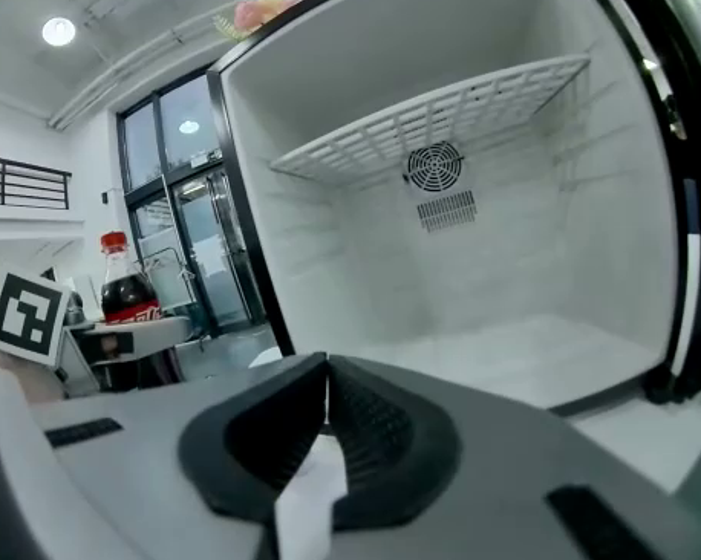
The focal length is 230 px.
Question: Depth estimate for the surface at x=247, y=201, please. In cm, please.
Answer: 20.3 cm.

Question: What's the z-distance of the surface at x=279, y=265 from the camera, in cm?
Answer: 21.9 cm.

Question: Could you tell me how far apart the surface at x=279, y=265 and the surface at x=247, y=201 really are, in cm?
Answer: 7.1 cm.

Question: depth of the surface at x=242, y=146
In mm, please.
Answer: 190 mm.

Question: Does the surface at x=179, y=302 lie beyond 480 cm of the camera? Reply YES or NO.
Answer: NO.

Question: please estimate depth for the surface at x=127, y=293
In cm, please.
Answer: 17.5 cm.

